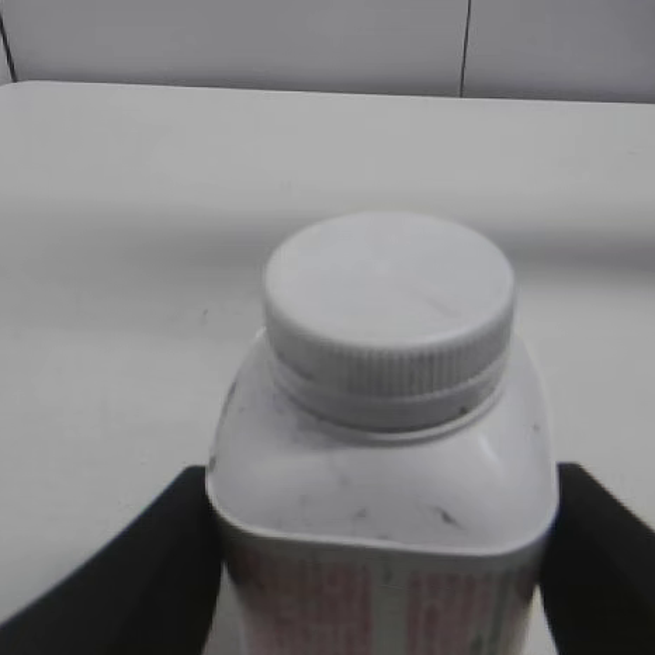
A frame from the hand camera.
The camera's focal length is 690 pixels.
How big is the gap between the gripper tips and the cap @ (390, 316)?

about 4.2 cm

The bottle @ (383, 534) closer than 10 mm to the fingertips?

no

